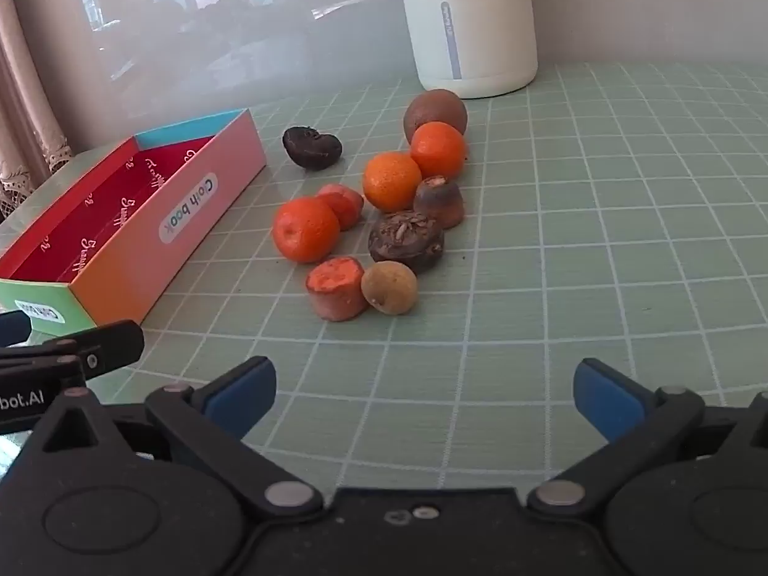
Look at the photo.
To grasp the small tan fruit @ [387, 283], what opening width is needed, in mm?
26 mm
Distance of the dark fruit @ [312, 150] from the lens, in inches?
14.0 in
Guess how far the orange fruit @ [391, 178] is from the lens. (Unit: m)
0.277 m
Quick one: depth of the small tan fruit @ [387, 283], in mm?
211 mm
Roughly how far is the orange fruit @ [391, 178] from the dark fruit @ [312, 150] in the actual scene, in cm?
11.1 cm
